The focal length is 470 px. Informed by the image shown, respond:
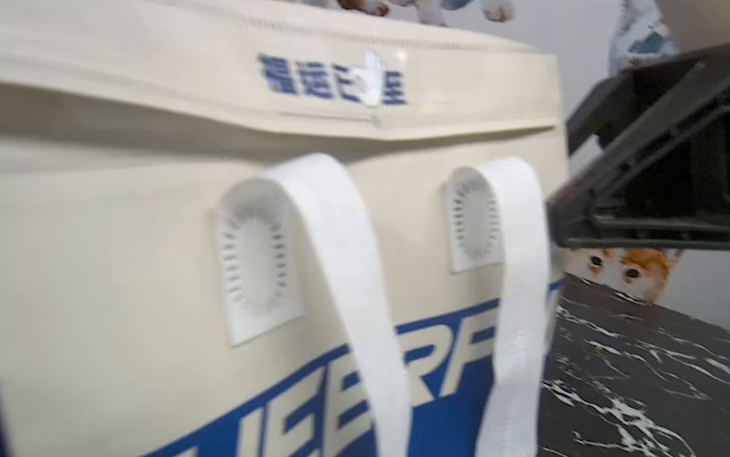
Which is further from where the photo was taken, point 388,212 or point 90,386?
point 388,212

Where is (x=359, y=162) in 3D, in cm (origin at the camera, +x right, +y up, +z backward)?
(-0.2, 1.6, -13.0)

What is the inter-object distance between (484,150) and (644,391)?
0.388 metres

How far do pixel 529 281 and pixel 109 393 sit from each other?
4.68 inches

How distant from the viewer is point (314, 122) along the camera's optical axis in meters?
0.116

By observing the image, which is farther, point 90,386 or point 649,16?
point 649,16

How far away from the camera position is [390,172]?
13.6 cm

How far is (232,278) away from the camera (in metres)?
0.103

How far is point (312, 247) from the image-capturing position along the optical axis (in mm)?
106

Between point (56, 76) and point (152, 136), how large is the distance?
0.018 m

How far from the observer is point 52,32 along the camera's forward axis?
7.8 cm

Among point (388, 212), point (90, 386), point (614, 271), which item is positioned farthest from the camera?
point (614, 271)

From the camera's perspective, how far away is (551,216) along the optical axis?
0.536 ft

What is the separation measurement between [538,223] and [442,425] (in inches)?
2.75

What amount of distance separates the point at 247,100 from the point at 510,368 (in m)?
0.112

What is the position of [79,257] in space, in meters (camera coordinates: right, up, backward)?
(-0.050, -0.005, -0.082)

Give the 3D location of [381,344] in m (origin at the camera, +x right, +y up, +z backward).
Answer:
(0.004, -0.027, -0.113)

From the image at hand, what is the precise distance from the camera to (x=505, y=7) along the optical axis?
2.229 feet

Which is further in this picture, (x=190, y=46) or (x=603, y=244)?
(x=603, y=244)

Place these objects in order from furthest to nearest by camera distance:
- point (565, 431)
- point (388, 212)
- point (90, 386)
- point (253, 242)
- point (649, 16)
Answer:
point (649, 16) > point (565, 431) > point (388, 212) > point (253, 242) > point (90, 386)

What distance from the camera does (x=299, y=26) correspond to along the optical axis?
119mm

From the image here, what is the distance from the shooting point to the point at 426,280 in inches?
5.73

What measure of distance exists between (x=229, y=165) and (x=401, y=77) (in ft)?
0.197
